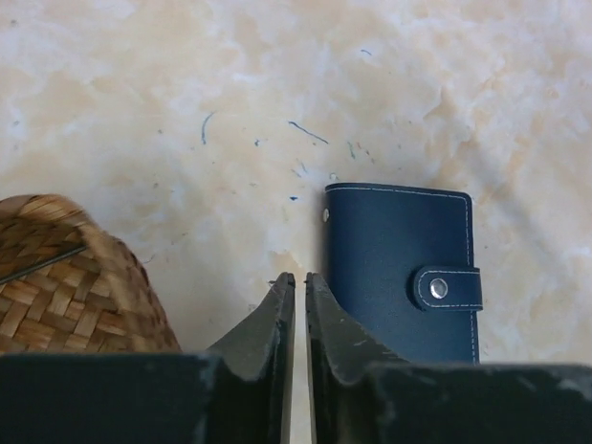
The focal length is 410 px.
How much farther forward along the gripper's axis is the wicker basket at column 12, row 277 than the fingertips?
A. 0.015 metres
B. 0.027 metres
A
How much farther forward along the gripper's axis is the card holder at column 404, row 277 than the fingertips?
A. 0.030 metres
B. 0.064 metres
A
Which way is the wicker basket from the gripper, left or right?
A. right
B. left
B
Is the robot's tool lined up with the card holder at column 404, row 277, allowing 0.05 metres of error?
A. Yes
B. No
B
